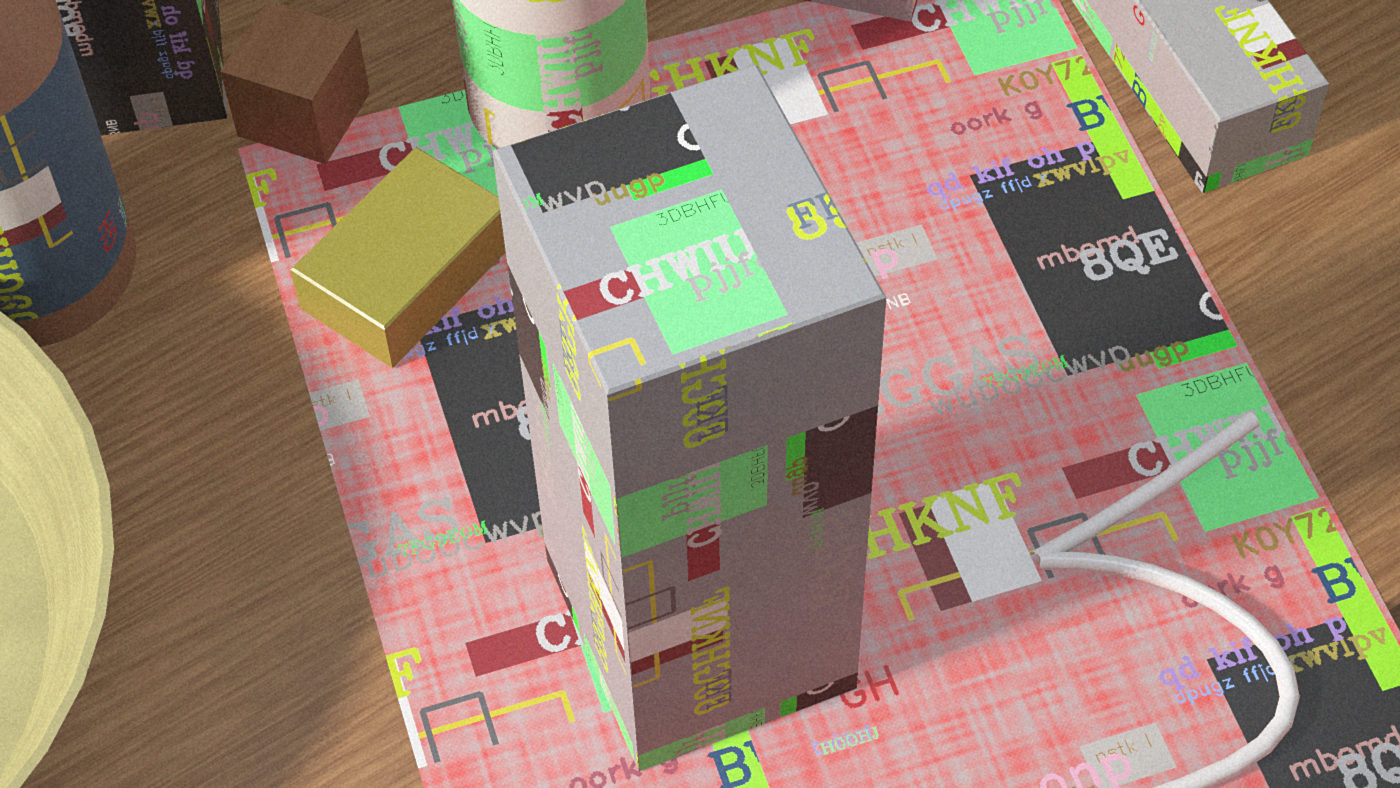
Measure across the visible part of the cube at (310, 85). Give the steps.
Actual span: about 4.8 cm
Edge pixels: (228, 59), (362, 102)
Span in pixels = sqrt((362 - 228)^2 + (102 - 59)^2) = 141 px
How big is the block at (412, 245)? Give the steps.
Actual span: about 6.4 cm
Edge pixels: (332, 328), (474, 182)
Span in pixels = sqrt((474 - 332)^2 + (328 - 182)^2) = 204 px
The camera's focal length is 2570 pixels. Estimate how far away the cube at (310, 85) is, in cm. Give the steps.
Distance from the camera = focal length * actual span / span in pixels = 2570 * 4.8 / 141 = 87.5 cm
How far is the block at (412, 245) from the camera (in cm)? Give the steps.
Distance from the camera = focal length * actual span / span in pixels = 2570 * 6.4 / 204 = 80.6 cm
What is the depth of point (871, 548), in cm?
75.6
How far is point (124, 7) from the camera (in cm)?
79.8
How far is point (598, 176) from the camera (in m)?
0.59
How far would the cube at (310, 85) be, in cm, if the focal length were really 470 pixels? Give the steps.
Distance from the camera = focal length * actual span / span in pixels = 470 * 4.8 / 141 = 16.0 cm
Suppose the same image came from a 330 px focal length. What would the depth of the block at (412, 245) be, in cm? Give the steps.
Distance from the camera = focal length * actual span / span in pixels = 330 * 6.4 / 204 = 10.4 cm
